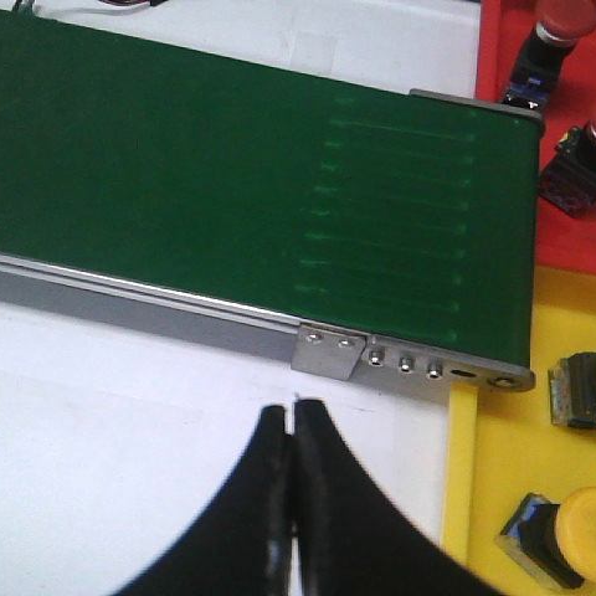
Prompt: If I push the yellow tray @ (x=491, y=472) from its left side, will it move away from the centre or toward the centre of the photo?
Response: away from the centre

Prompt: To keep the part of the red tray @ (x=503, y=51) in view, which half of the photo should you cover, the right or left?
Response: left

